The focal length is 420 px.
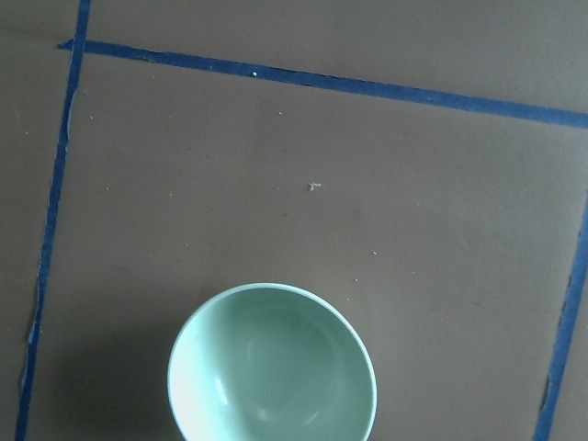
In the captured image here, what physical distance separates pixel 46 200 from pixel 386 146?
0.911 ft

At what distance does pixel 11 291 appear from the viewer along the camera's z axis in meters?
0.36

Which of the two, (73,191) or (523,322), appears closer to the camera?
(523,322)

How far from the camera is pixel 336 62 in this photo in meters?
0.31

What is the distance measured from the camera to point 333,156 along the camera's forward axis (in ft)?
1.03

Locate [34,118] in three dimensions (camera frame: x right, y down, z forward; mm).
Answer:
(-215, -83, 350)

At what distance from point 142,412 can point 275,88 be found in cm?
27.9

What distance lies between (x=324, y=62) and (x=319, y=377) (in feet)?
0.76

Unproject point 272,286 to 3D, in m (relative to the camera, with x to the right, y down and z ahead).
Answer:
(-0.014, 0.042, 0.269)

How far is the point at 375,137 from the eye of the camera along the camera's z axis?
1.018 ft

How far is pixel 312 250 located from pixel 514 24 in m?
0.21

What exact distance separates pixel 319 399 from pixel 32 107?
0.33 meters

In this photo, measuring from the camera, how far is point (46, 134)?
1.143ft

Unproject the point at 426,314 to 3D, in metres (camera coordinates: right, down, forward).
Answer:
(0.096, 0.070, 0.310)

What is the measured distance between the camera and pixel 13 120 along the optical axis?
352 mm

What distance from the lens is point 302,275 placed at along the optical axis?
0.32 meters

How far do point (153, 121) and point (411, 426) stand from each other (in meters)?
0.30

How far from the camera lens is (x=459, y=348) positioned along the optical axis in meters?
0.31

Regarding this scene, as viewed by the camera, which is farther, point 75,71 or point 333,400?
point 75,71

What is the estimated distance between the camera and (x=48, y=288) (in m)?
0.35
